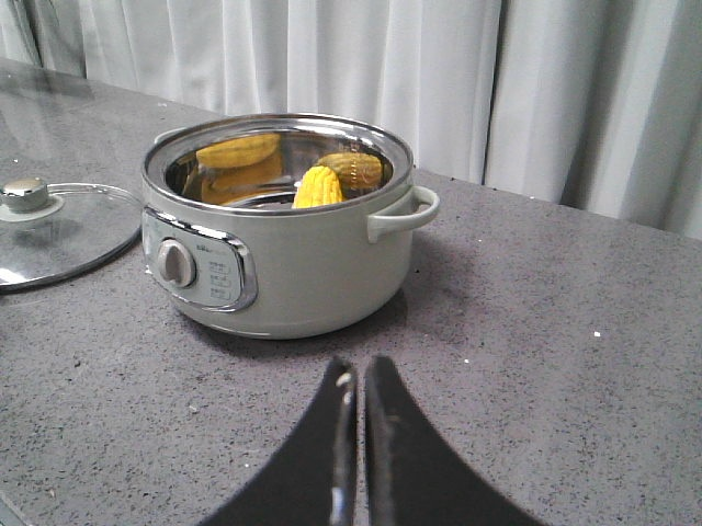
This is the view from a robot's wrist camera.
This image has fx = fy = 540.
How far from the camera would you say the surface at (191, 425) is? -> Its depth is about 0.386 m.
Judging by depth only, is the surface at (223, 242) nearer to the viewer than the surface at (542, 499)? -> No.
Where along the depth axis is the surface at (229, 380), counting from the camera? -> Depth: 0.423 m.
